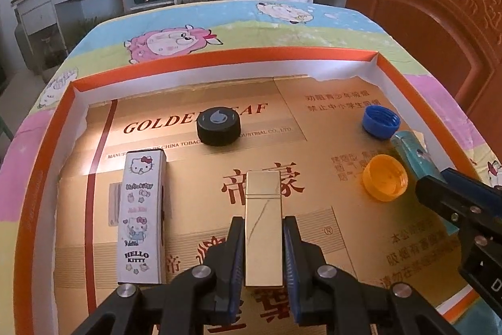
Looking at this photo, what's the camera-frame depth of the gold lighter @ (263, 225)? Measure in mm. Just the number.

113

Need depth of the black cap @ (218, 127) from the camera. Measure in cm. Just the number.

15.4

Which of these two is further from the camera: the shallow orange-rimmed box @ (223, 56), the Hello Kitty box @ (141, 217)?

shallow orange-rimmed box

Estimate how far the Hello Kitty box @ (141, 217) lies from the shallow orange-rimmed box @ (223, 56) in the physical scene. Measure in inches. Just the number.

5.6

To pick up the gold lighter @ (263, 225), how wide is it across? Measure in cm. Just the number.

1.7

